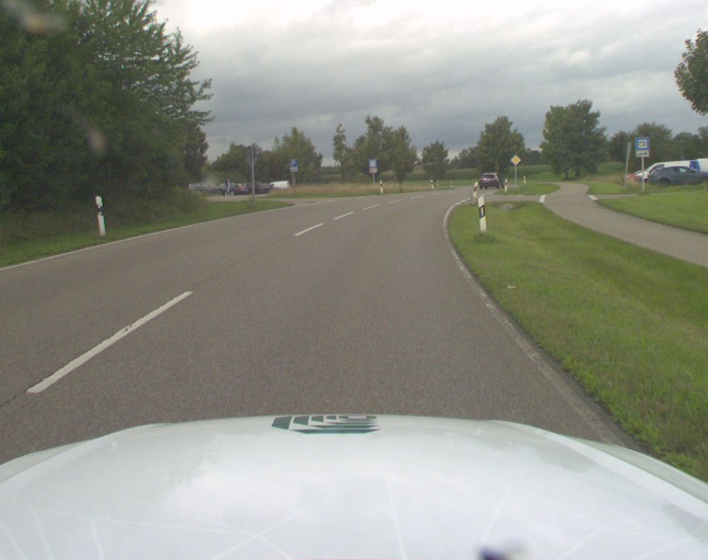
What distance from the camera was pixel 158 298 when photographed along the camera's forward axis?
792 cm

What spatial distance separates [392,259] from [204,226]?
347 inches

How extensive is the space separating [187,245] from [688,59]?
24.5m

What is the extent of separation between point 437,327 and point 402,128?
7235 centimetres

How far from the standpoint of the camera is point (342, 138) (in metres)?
57.0

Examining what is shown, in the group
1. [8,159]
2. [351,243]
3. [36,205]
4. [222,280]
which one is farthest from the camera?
[36,205]

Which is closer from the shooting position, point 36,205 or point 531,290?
point 531,290

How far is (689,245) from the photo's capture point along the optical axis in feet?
46.0

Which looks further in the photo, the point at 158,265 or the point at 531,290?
the point at 158,265

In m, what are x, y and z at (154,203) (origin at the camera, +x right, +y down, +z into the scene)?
(-8.25, -3.09, 25.49)

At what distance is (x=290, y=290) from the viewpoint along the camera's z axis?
8.57m

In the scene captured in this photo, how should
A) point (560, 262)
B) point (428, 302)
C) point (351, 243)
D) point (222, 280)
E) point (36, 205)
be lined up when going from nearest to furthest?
point (428, 302)
point (222, 280)
point (560, 262)
point (351, 243)
point (36, 205)

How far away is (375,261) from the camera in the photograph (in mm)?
11393

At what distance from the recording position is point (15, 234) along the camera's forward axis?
51.2 ft

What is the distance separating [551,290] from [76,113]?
15.8 meters

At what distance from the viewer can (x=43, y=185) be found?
59.6 ft

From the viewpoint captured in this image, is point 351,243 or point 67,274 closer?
point 67,274

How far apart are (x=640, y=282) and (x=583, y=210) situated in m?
17.7

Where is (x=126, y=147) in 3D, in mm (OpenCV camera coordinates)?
(-8521, -4839, 22688)

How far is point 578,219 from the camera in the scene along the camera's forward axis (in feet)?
72.1

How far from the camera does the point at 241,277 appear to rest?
959 cm

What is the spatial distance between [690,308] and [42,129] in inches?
657

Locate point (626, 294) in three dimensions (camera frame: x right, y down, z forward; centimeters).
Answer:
(353, 14, 879)
